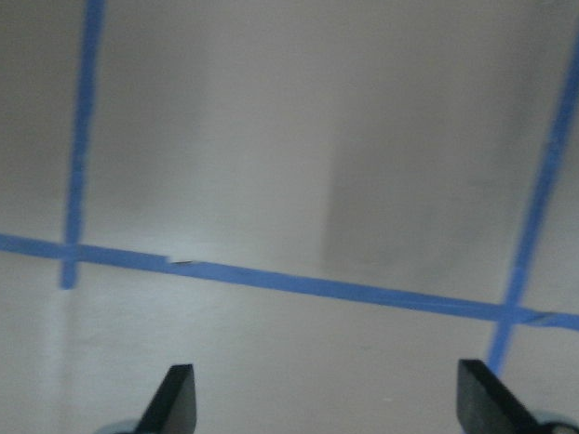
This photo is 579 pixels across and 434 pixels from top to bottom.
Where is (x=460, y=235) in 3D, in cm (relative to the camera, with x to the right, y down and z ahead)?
(9.6, 1.0, 24.3)

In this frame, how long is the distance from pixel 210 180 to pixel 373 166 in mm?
91

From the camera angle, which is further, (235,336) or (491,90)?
(235,336)

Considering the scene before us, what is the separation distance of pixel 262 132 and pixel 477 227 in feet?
0.429

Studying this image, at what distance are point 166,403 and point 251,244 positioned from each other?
5.30 inches

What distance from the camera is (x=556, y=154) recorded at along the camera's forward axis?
9.17 inches

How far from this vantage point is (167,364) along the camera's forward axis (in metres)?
0.265

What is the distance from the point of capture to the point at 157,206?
0.246m

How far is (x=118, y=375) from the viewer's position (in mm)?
267

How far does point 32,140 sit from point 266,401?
8.05 inches

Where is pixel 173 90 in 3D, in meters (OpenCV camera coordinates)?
(-0.062, -0.068, 0.234)

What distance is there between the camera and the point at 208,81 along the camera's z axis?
232 millimetres

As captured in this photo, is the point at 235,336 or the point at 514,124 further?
the point at 235,336

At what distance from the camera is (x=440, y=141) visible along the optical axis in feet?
0.767

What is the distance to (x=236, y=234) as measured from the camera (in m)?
0.248

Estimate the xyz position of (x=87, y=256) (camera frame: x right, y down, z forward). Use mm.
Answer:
(-117, 23, 253)

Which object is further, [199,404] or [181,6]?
[199,404]

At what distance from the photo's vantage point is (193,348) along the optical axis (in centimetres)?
26.2

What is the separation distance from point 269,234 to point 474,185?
11.7 centimetres

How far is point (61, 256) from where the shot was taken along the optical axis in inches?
9.98

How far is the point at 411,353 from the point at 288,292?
8.3cm
